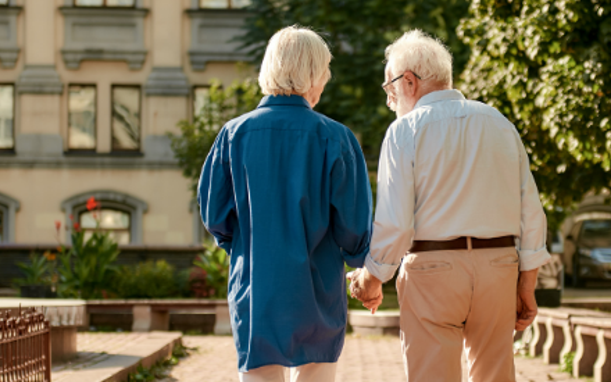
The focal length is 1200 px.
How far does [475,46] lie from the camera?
17.4m

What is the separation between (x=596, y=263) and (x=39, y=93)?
1485 centimetres

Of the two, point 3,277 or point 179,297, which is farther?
point 3,277

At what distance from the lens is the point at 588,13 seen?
14.6 metres

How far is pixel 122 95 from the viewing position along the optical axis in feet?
102

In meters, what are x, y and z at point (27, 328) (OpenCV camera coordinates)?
(-1.91, 0.94, 8.25)

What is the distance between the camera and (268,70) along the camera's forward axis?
474cm

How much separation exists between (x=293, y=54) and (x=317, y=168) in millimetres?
475

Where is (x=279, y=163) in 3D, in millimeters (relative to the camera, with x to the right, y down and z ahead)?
(-97, -105, 4569)

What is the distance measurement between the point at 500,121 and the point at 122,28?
26.9 metres

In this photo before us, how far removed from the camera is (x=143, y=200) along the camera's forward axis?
1200 inches

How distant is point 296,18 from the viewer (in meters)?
26.8

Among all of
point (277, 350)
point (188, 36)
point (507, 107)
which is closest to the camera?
point (277, 350)

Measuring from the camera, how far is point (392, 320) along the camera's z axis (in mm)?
17405

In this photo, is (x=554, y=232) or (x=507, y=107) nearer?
(x=507, y=107)

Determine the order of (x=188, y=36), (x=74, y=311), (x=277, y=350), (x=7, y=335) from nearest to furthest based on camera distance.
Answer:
(x=277, y=350), (x=7, y=335), (x=74, y=311), (x=188, y=36)

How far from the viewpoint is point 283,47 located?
15.5ft

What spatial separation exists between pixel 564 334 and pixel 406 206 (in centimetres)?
901

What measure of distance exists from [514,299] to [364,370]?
8.15 m

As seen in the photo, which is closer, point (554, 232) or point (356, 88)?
point (356, 88)

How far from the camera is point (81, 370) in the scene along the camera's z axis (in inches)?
417

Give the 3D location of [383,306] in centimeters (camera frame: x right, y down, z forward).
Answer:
(144, 211, 2193)

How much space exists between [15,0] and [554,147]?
57.4 ft
